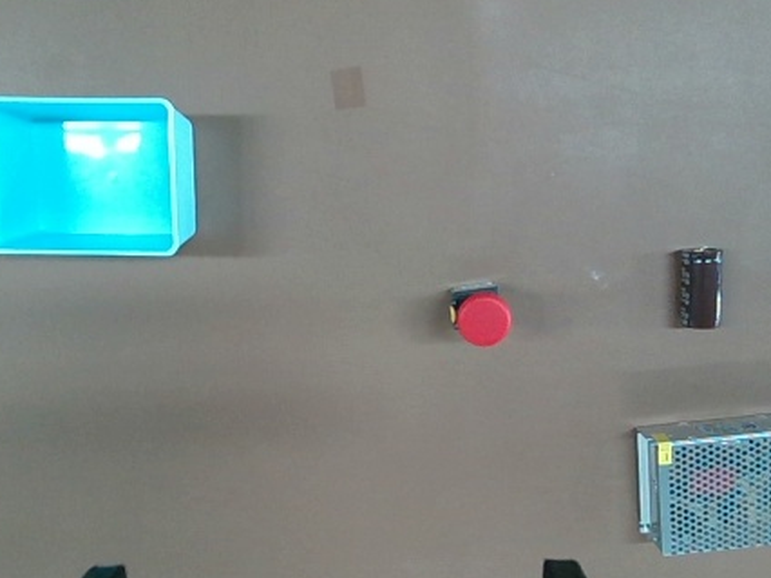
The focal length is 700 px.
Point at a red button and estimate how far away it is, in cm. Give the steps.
Pixel: (484, 314)
Edges: (456, 318), (511, 318)
Size in the image = 511 - 456 = 55 px
Physical size ~ 3.8 cm
Distance from the camera = focal length * physical size / size in the image = 700 * 3.8 / 55 = 48.4 cm
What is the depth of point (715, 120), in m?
0.539
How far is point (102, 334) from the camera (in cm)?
57.8
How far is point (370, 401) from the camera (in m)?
0.586
